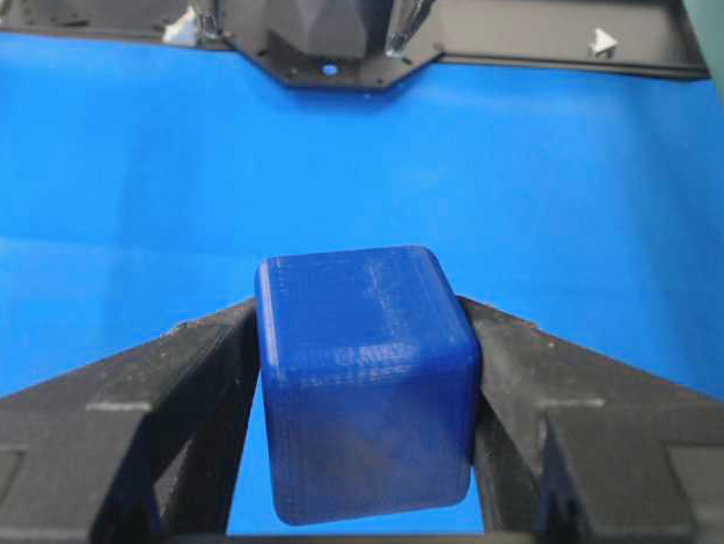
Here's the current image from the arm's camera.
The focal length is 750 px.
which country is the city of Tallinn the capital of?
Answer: Estonia
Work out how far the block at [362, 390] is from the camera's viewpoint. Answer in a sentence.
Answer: The block at [362, 390] sits about 11.2 cm away.
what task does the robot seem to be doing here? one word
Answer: Grasping
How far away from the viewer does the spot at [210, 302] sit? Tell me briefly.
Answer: 52.4 cm, roughly.
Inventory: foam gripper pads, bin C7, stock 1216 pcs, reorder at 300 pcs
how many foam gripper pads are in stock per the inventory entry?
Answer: There are 1216 pcs of foam gripper pads in stock.
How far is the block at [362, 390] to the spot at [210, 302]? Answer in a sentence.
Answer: I get 42.6 cm.
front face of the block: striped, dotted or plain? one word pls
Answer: Plain
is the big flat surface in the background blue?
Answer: Yes, it's blue
